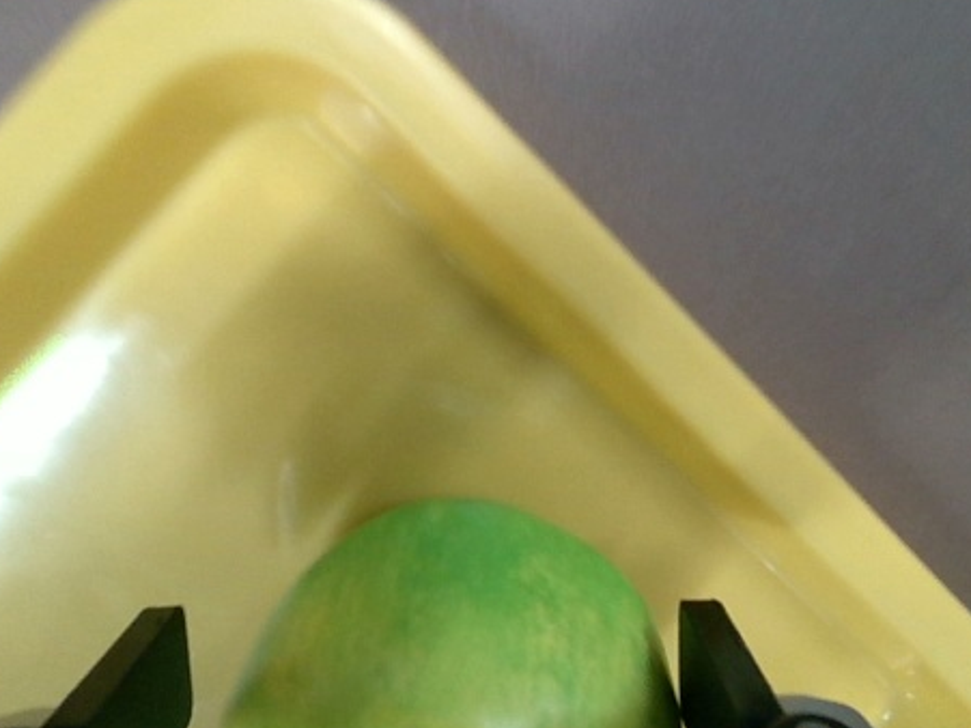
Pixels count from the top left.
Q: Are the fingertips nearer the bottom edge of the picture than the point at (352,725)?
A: no
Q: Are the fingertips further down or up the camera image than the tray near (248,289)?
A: down
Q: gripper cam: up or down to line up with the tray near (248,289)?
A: up
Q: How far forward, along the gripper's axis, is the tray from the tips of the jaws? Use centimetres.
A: 1.0cm
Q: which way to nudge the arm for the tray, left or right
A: left
